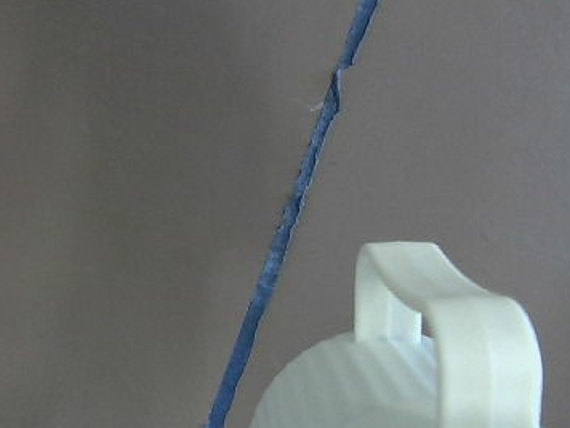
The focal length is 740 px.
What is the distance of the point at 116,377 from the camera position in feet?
1.29

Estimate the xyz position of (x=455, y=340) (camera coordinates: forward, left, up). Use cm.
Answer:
(14.2, -3.2, -2.4)

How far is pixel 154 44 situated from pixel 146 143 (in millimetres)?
48

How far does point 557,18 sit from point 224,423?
0.28 metres

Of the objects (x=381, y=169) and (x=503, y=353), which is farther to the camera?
(x=381, y=169)

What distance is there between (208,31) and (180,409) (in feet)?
0.66

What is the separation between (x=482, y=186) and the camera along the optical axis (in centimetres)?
40.4

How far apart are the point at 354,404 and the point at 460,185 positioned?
0.839 feet

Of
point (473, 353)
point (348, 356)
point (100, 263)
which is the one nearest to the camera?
point (473, 353)

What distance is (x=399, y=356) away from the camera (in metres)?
0.18

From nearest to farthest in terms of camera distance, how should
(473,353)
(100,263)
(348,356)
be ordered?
(473,353) < (348,356) < (100,263)

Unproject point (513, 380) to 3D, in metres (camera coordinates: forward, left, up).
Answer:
(0.142, -0.042, -0.031)

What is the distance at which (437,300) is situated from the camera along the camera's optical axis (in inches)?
5.98

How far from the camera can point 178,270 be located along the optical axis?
385 millimetres

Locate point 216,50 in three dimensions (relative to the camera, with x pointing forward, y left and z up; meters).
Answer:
(0.360, 0.033, 0.079)

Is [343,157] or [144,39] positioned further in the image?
[343,157]

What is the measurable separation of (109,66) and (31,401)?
0.18m

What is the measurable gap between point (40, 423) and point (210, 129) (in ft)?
0.60

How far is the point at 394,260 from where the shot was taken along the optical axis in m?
0.18

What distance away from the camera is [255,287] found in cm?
39.5

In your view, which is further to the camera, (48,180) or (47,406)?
(47,406)

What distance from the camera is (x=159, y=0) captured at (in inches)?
13.76

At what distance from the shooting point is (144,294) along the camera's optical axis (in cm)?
38.4
